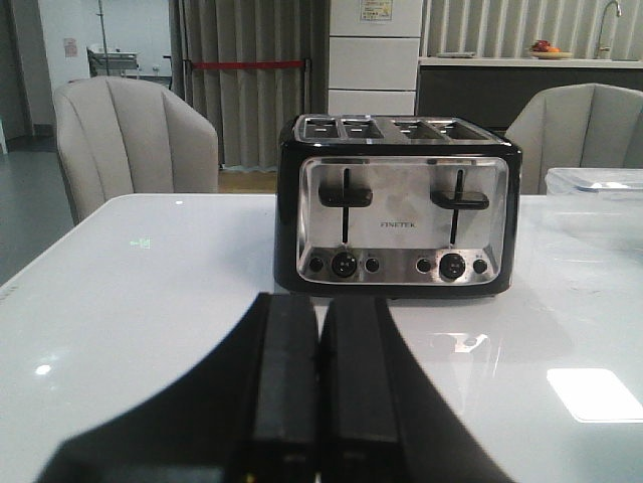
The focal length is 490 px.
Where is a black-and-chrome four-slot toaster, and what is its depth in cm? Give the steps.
Pixel: (401, 206)
Endpoints: (276, 204), (517, 210)
Span in pixels = √((517 - 276)² + (210 - 204)²) = 241 px
Actual span ≈ 25.3 cm
Distance from the camera = focal length × actual span / span in pixels = 490 × 25.3 / 241 = 51.4 cm
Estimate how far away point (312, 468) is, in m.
0.070
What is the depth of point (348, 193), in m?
0.501
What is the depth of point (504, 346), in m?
0.468
